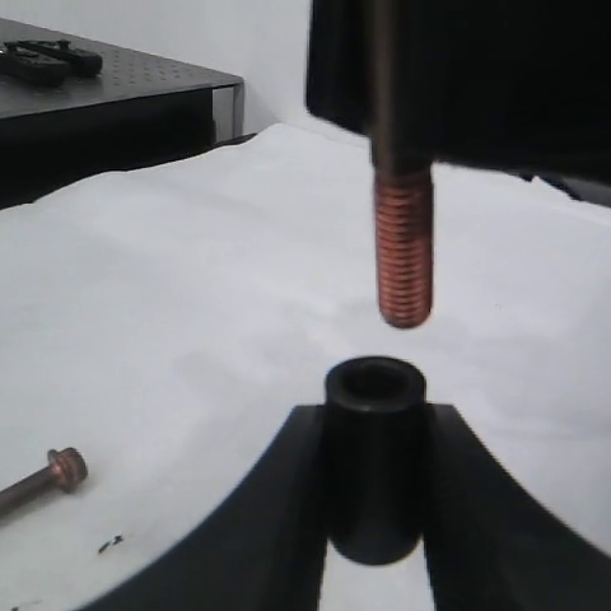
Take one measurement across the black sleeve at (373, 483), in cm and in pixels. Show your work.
Physical size ≈ 3.6 cm
Endpoints: (372, 565), (377, 357)
Size in pixels = sqrt((377 - 372)^2 + (565 - 357)^2) = 208 px
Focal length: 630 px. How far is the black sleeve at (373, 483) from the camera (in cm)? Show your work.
Depth = focal length * physical size / size in pixels = 630 * 3.6 / 208 = 10.9 cm
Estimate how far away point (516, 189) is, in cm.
72.7
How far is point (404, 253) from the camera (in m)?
0.09
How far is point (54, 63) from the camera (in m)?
0.64
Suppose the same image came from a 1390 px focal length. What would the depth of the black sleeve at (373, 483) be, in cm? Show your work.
Depth = focal length * physical size / size in pixels = 1390 * 3.6 / 208 = 24.1 cm
